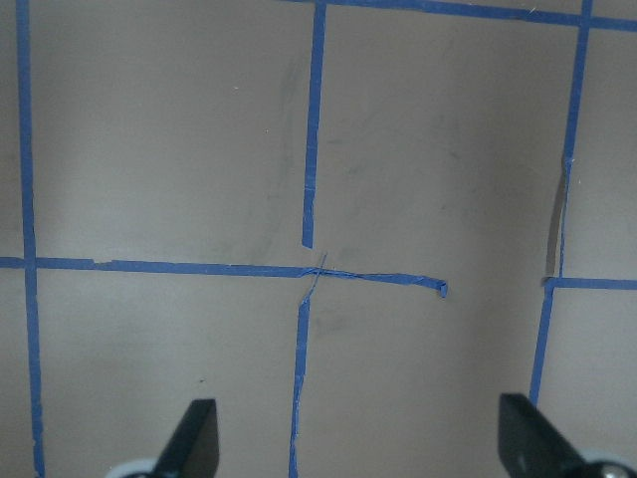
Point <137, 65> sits 0.392 meters from the camera.
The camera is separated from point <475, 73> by 0.414 meters.
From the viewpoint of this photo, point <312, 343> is 0.447 meters away.
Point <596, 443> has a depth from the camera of 0.489 meters.
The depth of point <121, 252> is 0.419 meters.
